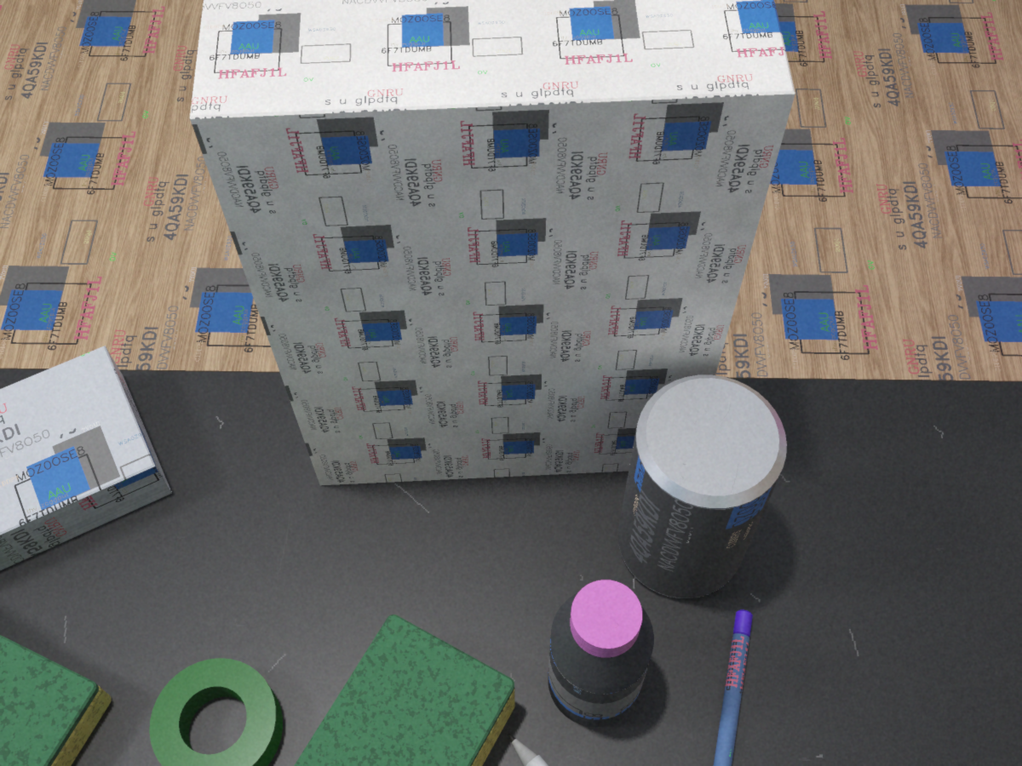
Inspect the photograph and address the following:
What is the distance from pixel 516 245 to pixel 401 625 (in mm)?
204

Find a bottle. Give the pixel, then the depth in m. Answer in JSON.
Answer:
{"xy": [599, 654], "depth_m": 0.497}

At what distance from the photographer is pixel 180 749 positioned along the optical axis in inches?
21.70

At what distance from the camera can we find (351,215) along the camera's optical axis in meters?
0.437

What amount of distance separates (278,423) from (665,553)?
23.4cm

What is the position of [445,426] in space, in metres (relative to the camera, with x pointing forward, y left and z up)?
(0.586, 0.032, -0.022)

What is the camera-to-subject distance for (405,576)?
0.613 m

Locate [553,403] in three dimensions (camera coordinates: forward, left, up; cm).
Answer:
(57.0, -2.0, -1.0)

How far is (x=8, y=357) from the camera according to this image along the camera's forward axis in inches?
64.78

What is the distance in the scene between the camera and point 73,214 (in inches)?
69.68

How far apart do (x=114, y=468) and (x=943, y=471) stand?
1.443ft

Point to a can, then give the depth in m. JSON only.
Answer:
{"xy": [698, 483], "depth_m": 0.504}

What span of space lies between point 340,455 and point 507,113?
264mm

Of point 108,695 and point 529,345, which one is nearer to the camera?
point 529,345

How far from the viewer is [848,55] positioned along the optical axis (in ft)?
6.290

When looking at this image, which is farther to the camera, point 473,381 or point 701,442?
point 473,381

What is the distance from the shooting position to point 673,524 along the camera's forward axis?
1.731 ft

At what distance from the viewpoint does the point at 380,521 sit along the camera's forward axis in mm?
628

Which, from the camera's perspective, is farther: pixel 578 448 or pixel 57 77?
pixel 57 77
